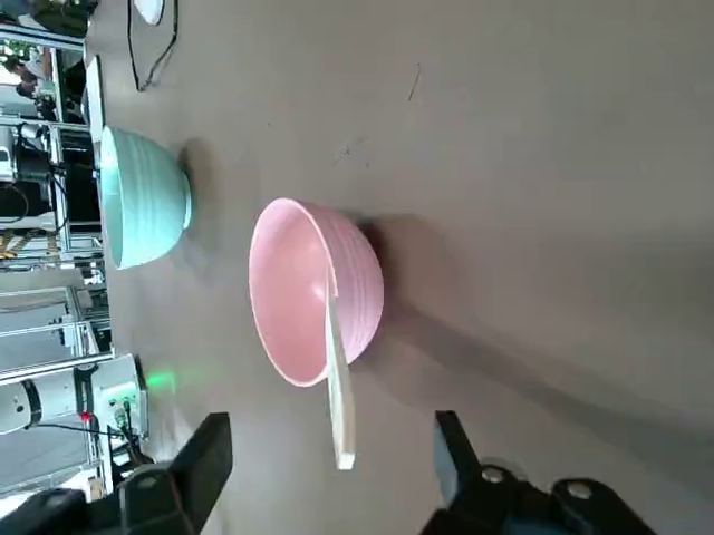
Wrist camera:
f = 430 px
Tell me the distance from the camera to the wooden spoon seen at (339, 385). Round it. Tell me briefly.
Approximately 15 centimetres.

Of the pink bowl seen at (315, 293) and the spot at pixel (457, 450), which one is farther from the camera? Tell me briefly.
Looks like the pink bowl seen at (315, 293).

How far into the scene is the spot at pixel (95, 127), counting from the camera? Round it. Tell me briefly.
Maybe 137 centimetres.

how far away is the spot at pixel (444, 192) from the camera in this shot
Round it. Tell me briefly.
About 24 centimetres.

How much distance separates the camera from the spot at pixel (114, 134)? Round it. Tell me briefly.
Approximately 55 centimetres.

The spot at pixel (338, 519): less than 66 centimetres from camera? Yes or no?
Yes.

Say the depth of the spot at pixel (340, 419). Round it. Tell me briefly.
Approximately 14 centimetres.

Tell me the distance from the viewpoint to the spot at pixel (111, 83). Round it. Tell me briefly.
112 centimetres or so.

